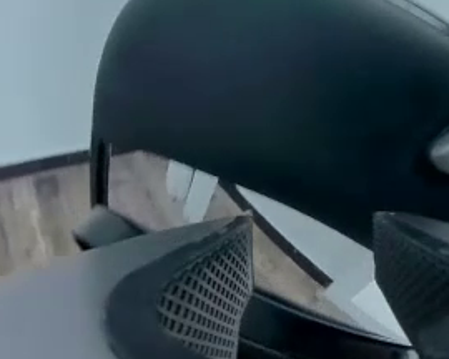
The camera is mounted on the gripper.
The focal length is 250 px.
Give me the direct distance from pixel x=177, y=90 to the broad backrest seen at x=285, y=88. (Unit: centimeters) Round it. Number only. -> 7
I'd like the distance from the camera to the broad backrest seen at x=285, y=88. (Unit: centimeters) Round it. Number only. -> 13
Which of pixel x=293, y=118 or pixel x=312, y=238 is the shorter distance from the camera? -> pixel x=293, y=118
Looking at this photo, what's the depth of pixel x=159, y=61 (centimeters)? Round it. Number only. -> 16
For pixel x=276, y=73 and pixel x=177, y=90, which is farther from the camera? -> pixel x=177, y=90
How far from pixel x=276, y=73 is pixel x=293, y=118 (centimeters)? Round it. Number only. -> 3
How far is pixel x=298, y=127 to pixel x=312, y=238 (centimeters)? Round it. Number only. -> 95
